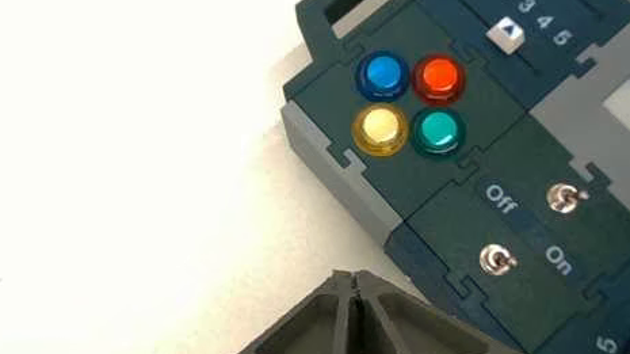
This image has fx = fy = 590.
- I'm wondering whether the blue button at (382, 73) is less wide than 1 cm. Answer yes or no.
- no
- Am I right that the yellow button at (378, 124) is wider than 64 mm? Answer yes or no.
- no
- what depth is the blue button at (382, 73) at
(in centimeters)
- about 34.6 cm
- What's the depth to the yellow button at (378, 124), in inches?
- about 13.3 in
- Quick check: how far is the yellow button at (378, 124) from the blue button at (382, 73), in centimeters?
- about 3.1 cm
